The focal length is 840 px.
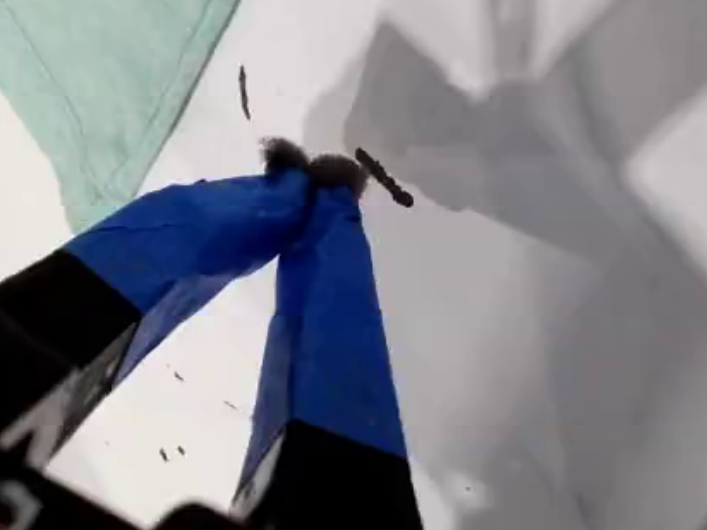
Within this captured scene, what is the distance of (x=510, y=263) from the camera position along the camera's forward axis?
0.181 meters

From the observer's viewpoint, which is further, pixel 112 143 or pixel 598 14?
pixel 112 143

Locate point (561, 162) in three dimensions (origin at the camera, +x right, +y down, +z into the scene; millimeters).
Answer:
(41, -20, 168)

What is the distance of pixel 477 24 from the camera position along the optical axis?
0.565 ft

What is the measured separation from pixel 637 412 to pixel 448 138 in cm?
6.7

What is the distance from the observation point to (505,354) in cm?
18.7

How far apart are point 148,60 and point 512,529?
0.513 feet

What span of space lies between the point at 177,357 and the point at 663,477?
149 mm

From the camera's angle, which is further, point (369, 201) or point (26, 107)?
point (26, 107)

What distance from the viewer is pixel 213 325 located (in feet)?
0.814

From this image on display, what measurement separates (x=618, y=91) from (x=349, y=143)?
0.065 meters

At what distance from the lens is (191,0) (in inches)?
8.64

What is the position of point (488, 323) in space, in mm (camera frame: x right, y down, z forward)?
(29, 13, 188)

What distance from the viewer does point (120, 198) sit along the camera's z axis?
259mm

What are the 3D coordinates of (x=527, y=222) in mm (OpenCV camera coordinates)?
(36, -9, 176)

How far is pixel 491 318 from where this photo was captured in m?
0.187

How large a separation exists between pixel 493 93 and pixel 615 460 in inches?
3.10

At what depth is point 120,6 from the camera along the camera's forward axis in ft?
0.777

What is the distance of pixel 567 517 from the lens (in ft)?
0.615
